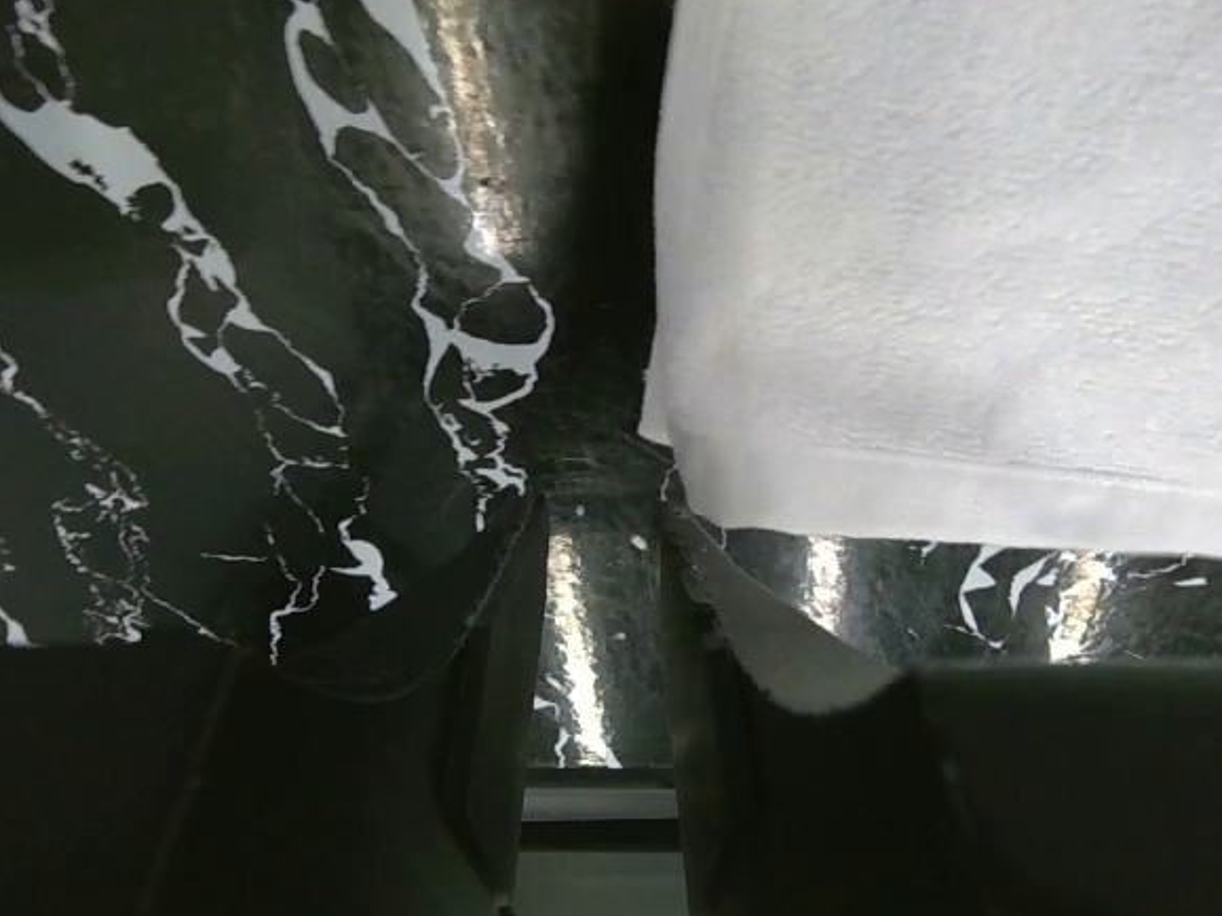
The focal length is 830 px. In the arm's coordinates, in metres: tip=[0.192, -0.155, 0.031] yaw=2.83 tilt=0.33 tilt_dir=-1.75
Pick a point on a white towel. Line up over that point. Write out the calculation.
White towel: at (969, 155)
Going straight down, the gripper lands at: (605, 453)
Gap right in the picture ~ 0.056 m
Gap up in the picture ~ 0.065 m
Picture right, in the arm's axes = (cos(yaw), sin(yaw)) = (cos(2.83), sin(2.83)) = (-0.952, 0.307)
Picture up, in the arm's axes = (-sin(yaw), cos(yaw)) = (-0.307, -0.952)
Move = gap right * picture right + gap up * picture up = 0.056 * (-0.952, 0.307) + 0.065 * (-0.307, -0.952) = (-0.073, -0.045) m
Target = tip + move = (0.192, -0.155) + (-0.073, -0.045) = (0.119, -0.200) m
Length of the move = sqrt((-0.073)**2 + (-0.045)**2) = 0.086 m
Lined up before moving (within 0.02 m)? 0.086 >= 0.02, so no
